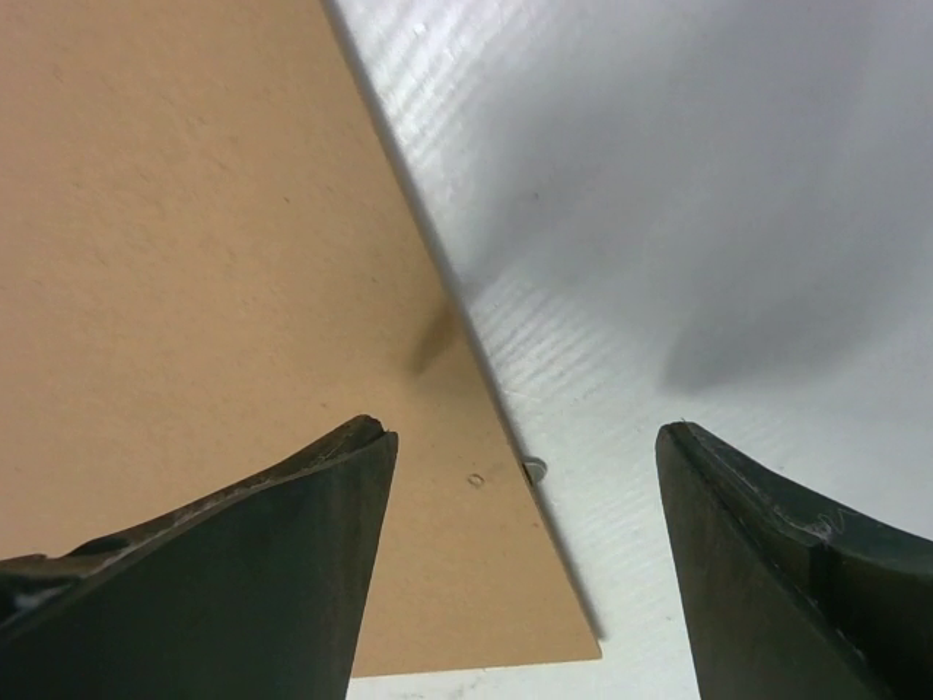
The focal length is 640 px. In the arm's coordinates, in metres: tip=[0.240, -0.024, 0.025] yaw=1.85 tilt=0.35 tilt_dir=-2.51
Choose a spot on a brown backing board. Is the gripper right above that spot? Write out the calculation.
Brown backing board: pixel (185, 298)
Where the gripper would land: (532, 379)
Offset right in the image ≈ -0.091 m
Offset up in the image ≈ 0.019 m
Image right, in the arm's axes = (cos(yaw), sin(yaw)) = (cos(1.85), sin(1.85)) = (-0.276, 0.961)
Image up, in the arm's axes = (-sin(yaw), cos(yaw)) = (-0.961, -0.276)
Move = offset right × image right + offset up × image up = -0.091 × (-0.276, 0.961) + 0.019 × (-0.961, -0.276) = (0.007, -0.093) m
New position = tip + move = (0.240, -0.024) + (0.007, -0.093) = (0.247, -0.117) m
Length of the move = √(0.007² + (-0.093)²) = 0.093 m
Lined up (within 0.02 m)? 0.093 ≥ 0.02, so no
